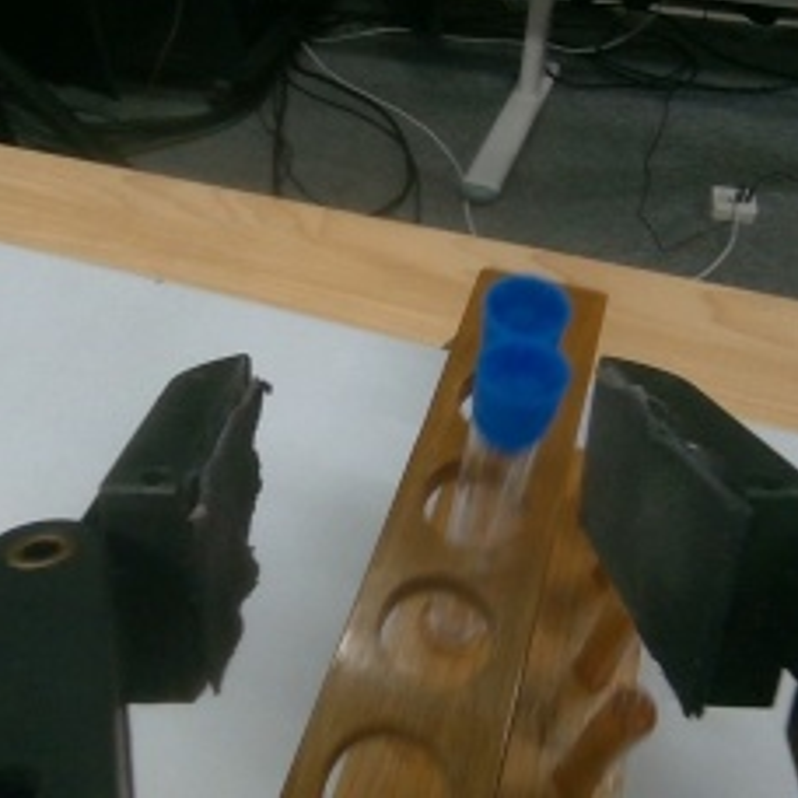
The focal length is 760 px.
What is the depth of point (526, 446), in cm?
14.2
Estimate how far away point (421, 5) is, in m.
1.500
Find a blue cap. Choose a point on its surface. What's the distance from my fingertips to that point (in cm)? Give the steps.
Where the fingertips would meet: at (405, 435), depth ≈ 11.2 cm
Blue cap: at (519, 369), depth ≈ 13.5 cm
Ahead = object depth - fingertip depth = 13.5 - 11.2 = 2.3 cm
Right of the fingertips ≈ 2.2 cm
Down from the fingertips ≈ -1.0 cm
Total distance = sqrt(ahead^2 + right^2 + down^2) = sqrt(2.3^2 + 2.2^2 + (-1.0)^2) = 3.3 cm
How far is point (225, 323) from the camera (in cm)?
32.3
